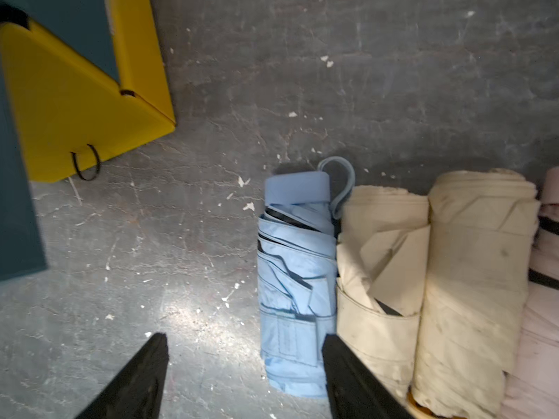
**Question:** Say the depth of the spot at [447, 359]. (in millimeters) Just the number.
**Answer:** 162

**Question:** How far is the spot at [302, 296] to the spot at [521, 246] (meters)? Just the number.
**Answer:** 0.132

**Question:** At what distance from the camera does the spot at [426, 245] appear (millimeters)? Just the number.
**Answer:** 163

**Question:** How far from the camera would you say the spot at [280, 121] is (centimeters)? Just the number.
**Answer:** 22.7

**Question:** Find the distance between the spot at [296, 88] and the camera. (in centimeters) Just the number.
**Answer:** 22.6

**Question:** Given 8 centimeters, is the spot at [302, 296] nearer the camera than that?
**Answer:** no

